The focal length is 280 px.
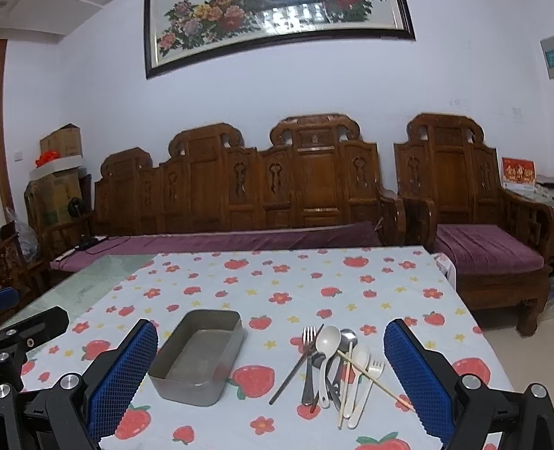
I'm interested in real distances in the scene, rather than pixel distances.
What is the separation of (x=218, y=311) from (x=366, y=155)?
4.182 feet

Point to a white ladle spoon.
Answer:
[326, 348]

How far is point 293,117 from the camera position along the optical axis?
5.143 ft

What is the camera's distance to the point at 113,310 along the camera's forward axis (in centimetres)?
66.1

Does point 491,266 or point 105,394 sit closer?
point 105,394

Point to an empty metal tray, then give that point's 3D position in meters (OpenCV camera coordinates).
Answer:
(201, 359), at (-0.144, 0.254, 0.471)

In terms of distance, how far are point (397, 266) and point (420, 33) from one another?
59.15 inches

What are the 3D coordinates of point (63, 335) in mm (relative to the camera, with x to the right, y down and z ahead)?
(-568, 283, 535)

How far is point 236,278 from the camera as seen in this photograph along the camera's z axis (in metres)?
0.807

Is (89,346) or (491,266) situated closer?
(89,346)

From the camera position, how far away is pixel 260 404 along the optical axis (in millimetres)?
364

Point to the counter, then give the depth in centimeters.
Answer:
(318, 284), 72.0 centimeters

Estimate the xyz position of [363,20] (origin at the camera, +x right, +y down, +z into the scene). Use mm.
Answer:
(527, -1256, 1299)

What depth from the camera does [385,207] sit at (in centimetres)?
124.4

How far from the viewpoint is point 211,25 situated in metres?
1.477

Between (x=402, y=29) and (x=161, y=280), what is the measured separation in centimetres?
184.2

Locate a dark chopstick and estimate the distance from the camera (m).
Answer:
[296,366], 0.436 m

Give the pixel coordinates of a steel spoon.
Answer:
(348,341)

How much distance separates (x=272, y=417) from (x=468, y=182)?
161.6 cm

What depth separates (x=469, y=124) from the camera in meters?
1.304

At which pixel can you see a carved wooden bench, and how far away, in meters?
(273, 185), 1.621 meters

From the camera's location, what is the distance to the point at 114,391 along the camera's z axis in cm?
6.8

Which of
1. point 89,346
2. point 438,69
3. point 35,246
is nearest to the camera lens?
point 89,346
